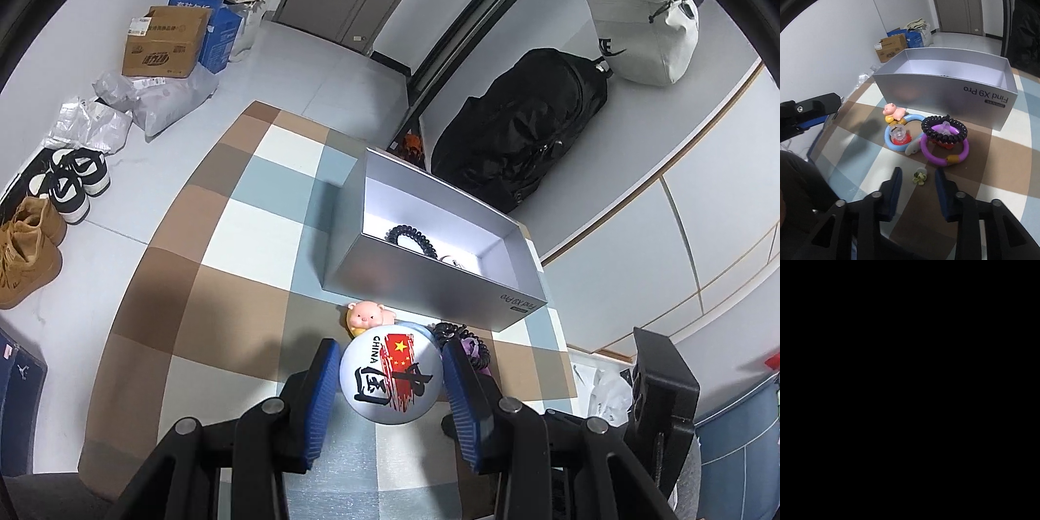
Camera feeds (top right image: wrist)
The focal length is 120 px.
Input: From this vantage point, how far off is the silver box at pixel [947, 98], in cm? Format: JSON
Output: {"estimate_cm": 13.3}
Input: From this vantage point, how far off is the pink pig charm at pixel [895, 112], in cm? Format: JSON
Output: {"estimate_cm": 16.8}
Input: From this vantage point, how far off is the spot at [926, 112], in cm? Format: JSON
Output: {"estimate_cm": 17.4}
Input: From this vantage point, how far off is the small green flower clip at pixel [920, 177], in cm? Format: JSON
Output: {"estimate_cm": 11.8}
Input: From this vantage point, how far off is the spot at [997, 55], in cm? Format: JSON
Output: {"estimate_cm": 97.9}
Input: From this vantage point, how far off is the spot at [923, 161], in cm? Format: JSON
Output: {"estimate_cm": 13.4}
